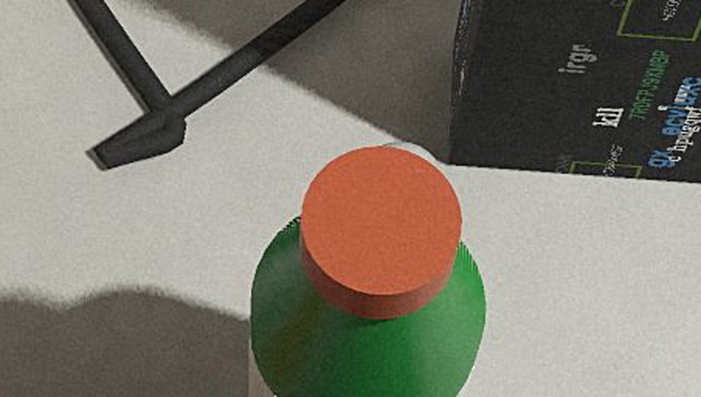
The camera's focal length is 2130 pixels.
- the bottle near [360, 335] z distance from camera (meters): 0.411
- point [366, 335] or point [224, 366] in front: point [366, 335]
- estimated 3D distance, the bottle near [360, 335] to point [439, 239] (meters): 0.028
- camera range to point [408, 51] (meters): 0.576
